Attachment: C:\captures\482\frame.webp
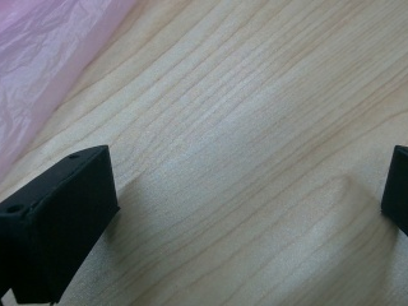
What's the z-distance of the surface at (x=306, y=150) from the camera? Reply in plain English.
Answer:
The camera sees the surface at (x=306, y=150) at a depth of 10.1 cm.
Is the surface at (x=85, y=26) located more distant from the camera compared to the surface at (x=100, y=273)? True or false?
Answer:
true
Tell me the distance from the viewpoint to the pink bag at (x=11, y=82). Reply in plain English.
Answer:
The pink bag at (x=11, y=82) sits 12.2 cm from the camera.
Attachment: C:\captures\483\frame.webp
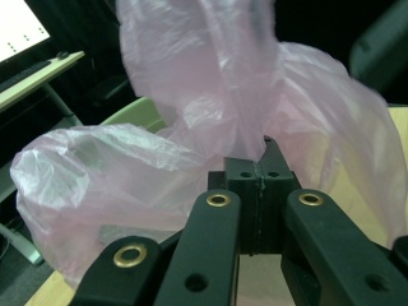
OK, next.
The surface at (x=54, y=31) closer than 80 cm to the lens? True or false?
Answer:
false
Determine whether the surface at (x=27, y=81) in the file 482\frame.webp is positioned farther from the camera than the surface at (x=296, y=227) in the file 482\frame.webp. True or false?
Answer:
true
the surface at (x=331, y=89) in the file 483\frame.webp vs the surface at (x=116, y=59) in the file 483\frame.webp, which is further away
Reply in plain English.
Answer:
As for the surface at (x=331, y=89) in the file 483\frame.webp and the surface at (x=116, y=59) in the file 483\frame.webp, the farther away is the surface at (x=116, y=59) in the file 483\frame.webp.
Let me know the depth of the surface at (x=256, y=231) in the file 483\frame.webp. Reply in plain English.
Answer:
The estimated depth of the surface at (x=256, y=231) in the file 483\frame.webp from the camera is 9.1 cm.
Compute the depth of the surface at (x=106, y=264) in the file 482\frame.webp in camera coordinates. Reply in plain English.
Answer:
Looking through the camera, the surface at (x=106, y=264) in the file 482\frame.webp is about 8.9 cm away.
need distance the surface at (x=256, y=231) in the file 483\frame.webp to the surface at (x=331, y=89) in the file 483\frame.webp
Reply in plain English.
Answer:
The 3D distance between the surface at (x=256, y=231) in the file 483\frame.webp and the surface at (x=331, y=89) in the file 483\frame.webp comes to 9.7 cm.
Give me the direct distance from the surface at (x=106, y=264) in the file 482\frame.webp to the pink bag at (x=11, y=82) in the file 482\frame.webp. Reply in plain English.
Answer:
The distance from the surface at (x=106, y=264) in the file 482\frame.webp to the pink bag at (x=11, y=82) in the file 482\frame.webp is 8.9 cm.
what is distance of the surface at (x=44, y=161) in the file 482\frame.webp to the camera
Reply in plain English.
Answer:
The camera sees the surface at (x=44, y=161) in the file 482\frame.webp at a depth of 10.6 cm.
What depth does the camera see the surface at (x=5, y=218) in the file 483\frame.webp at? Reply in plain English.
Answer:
The surface at (x=5, y=218) in the file 483\frame.webp has a depth from the camera of 177.7 cm.
